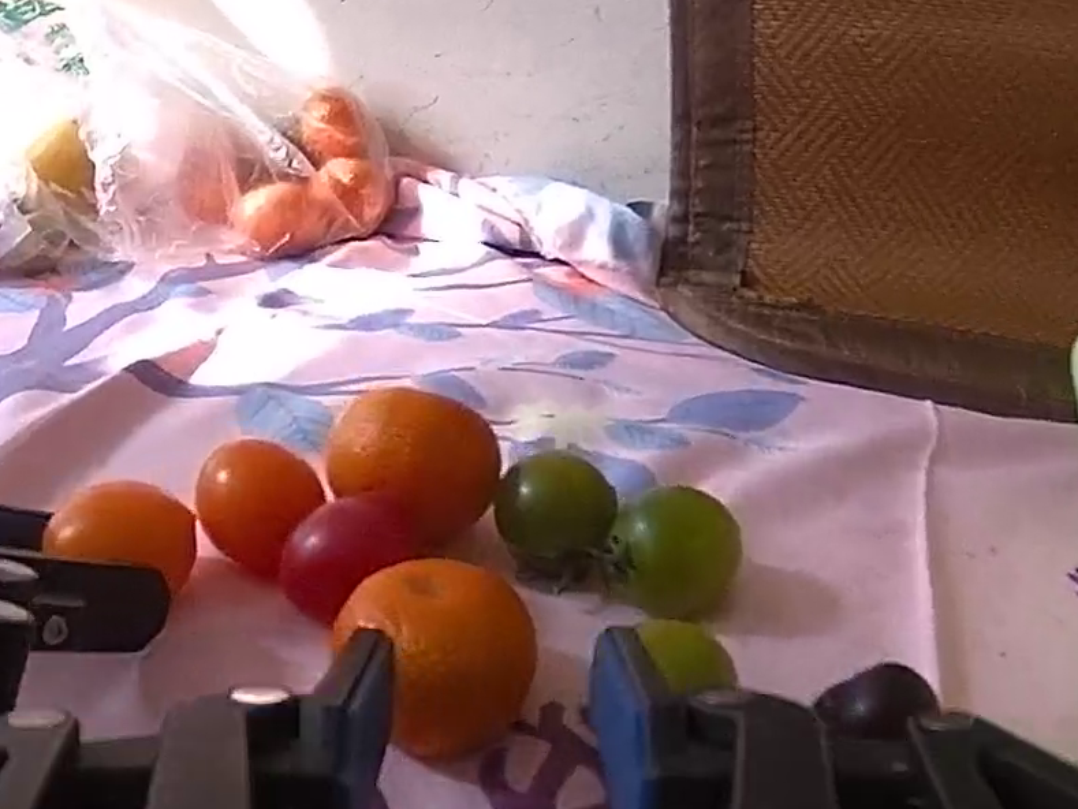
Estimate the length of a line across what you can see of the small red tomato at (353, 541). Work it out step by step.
Actual size ≈ 3.0 cm
Endpoints: (285, 595), (398, 508)
Size in pixels = √((398 - 285)² + (595 - 508)²) = 143 px
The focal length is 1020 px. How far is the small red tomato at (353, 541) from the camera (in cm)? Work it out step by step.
Distance = focal length · actual size / size in pixels = 1020 · 3.0 / 143 = 21.4 cm
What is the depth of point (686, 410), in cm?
30.9
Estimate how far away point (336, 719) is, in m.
0.10
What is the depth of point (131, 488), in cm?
21.3
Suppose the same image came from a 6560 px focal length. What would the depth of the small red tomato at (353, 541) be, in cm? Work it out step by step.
Distance = focal length · actual size / size in pixels = 6560 · 3.0 / 143 = 137.6 cm
